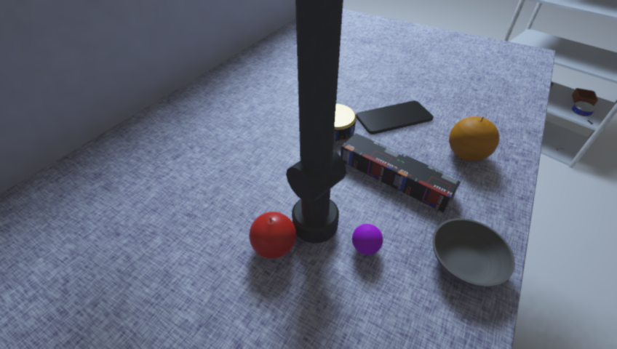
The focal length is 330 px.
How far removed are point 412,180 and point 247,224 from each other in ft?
0.871

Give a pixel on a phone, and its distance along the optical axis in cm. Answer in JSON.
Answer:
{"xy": [393, 117], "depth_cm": 68.2}

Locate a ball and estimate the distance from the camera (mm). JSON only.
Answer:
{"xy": [367, 239], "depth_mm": 434}

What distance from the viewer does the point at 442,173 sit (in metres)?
0.524

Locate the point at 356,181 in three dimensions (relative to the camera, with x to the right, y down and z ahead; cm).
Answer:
(8.3, 1.2, 56.3)

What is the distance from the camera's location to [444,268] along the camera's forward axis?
41.6 cm

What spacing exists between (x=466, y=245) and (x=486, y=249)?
0.025 meters

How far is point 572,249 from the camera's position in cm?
132.8

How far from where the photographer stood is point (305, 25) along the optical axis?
10.75 inches

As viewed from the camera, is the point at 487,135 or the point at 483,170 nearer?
the point at 487,135

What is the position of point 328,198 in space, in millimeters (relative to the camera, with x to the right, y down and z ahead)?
(27, 32, 437)

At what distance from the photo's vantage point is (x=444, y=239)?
466mm

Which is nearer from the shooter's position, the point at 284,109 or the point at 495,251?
the point at 495,251

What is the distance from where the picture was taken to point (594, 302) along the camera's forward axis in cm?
117.3

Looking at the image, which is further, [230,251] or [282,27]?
[282,27]

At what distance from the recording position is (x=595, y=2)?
4.604 feet

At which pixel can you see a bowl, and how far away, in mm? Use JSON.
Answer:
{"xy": [473, 252], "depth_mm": 459}

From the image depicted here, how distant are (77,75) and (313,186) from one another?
1.637 feet

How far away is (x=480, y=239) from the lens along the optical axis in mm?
463

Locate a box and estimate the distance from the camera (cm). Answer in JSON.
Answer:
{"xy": [400, 171], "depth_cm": 52.7}

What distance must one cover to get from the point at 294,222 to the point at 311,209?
0.039 metres
